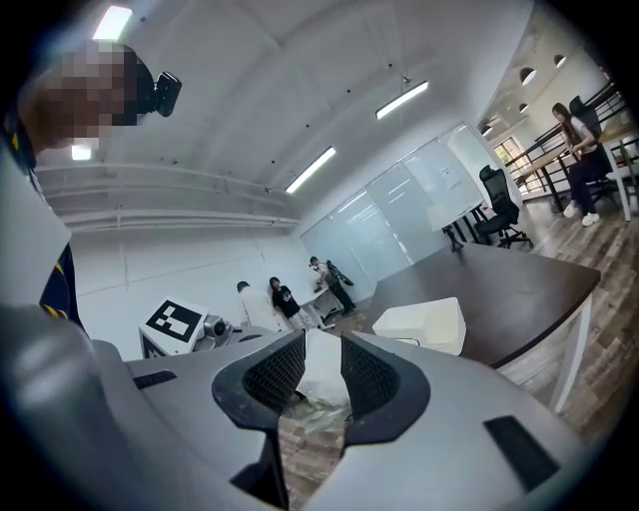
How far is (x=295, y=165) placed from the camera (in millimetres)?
2961

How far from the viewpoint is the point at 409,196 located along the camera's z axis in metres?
2.847

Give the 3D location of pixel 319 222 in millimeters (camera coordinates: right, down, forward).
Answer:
(-36, -880, 3842)

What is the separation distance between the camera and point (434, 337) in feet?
0.904

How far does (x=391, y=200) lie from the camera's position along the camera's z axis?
3031 millimetres

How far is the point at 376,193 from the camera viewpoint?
10.303 ft

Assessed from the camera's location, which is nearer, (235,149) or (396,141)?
(235,149)

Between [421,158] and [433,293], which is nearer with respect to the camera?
[433,293]

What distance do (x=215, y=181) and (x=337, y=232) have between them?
9.422ft

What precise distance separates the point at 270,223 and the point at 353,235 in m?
1.966

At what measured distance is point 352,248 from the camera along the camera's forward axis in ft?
11.799

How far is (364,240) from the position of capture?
3443 millimetres

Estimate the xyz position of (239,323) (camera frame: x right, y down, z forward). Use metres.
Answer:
(-1.267, 1.048, 2.036)

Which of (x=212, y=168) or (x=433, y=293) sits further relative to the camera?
(x=212, y=168)

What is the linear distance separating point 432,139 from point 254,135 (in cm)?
364.9

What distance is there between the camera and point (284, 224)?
3692 mm

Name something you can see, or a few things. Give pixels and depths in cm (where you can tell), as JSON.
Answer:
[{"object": "white lidded container", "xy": [423, 324], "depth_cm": 31.2}, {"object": "packet", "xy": [315, 384]}]

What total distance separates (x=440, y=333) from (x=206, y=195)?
3653 millimetres
